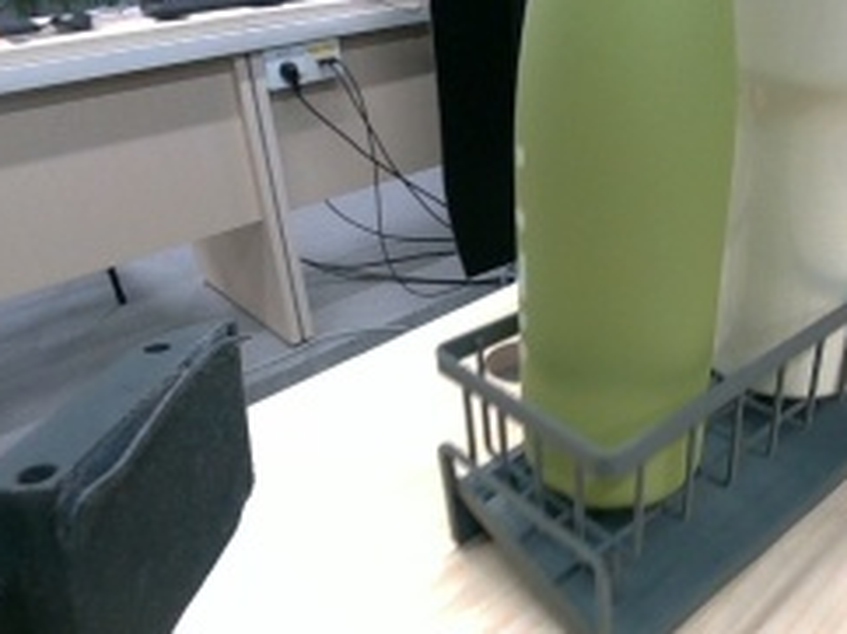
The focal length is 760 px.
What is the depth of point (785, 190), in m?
0.297
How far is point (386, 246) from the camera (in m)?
2.213
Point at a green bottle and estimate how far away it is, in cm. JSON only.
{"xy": [624, 176], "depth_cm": 21.7}
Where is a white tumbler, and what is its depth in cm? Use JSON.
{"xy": [834, 103], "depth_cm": 27.3}
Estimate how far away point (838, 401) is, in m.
0.381
